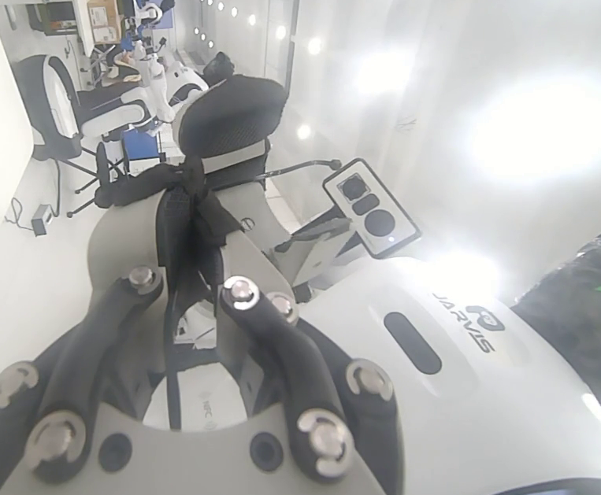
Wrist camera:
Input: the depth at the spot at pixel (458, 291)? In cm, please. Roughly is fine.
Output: 47
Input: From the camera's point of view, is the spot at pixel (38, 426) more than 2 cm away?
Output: Yep.
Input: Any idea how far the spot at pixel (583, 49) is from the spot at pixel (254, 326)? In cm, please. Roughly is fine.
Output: 391
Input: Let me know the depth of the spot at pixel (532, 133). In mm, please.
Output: 3548
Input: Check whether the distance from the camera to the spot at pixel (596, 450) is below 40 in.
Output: Yep.
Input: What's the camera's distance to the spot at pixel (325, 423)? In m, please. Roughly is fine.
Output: 0.07
